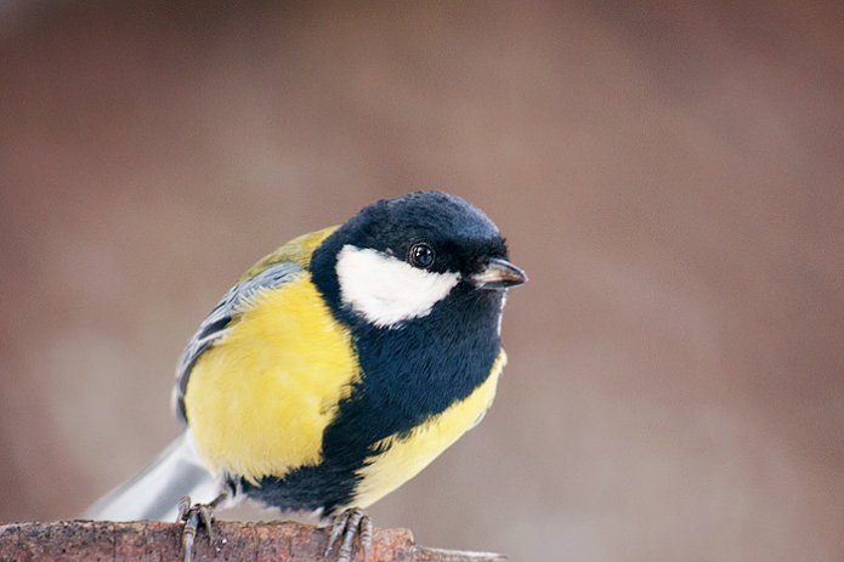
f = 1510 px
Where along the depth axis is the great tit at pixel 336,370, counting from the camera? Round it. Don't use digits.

thirty-two centimetres

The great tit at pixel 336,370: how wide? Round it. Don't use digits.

six centimetres

